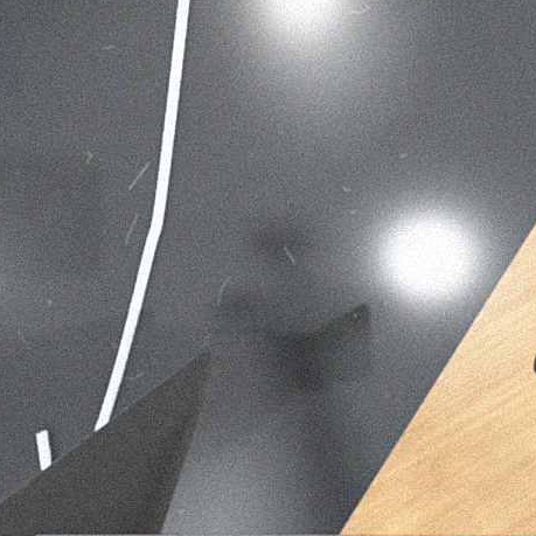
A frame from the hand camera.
The axial distance from the jaws to the spot at (25,90) is 4 in.
The axial distance from the jaws to the spot at (123,287) is 3 in.
Aligning the TCP with the spot at (25,90) requires a shift to the left.
In the gripper frame, the vertical correction needed to align with the spot at (25,90) is 3 in up.
The lateral shift required before the jaws line up with the spot at (123,287) is 4 in to the left.
